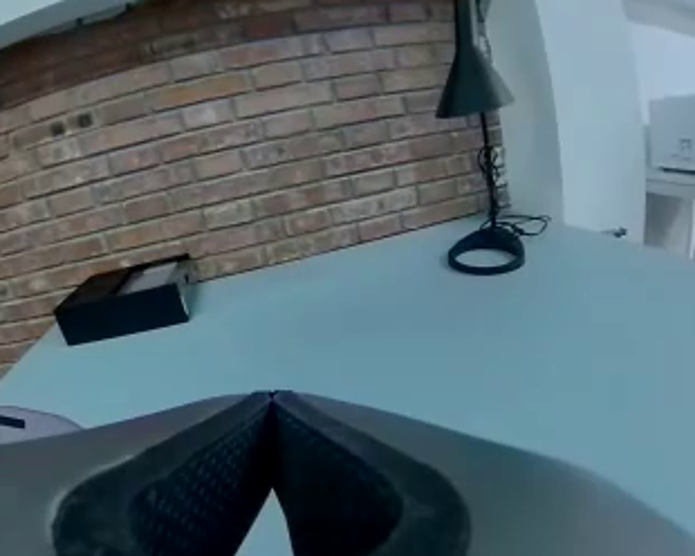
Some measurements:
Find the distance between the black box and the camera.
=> approx. 0.526 metres
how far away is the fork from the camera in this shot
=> I'd need a view that shows the fork, and this one doesn't.
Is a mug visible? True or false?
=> false
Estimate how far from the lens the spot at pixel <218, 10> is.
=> approx. 0.568 metres
